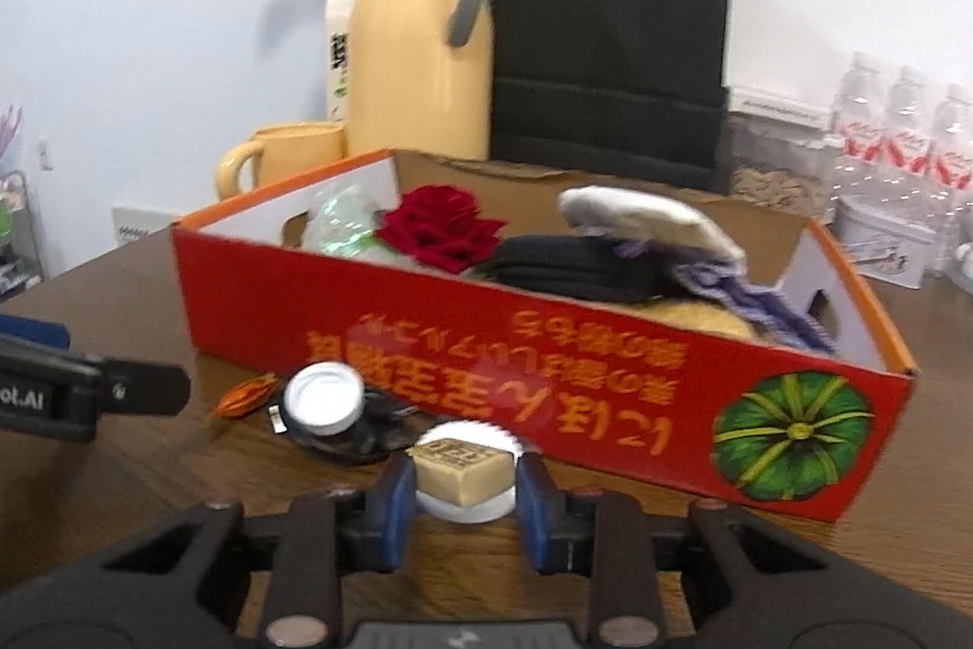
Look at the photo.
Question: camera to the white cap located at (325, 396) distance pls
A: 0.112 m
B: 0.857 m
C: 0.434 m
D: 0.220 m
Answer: D: 0.220 m

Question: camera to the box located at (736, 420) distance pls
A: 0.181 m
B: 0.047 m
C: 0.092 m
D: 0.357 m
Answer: A: 0.181 m

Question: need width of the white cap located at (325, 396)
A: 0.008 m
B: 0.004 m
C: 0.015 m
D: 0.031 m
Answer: D: 0.031 m

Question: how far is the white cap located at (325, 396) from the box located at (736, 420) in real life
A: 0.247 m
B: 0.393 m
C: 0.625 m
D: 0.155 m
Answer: D: 0.155 m

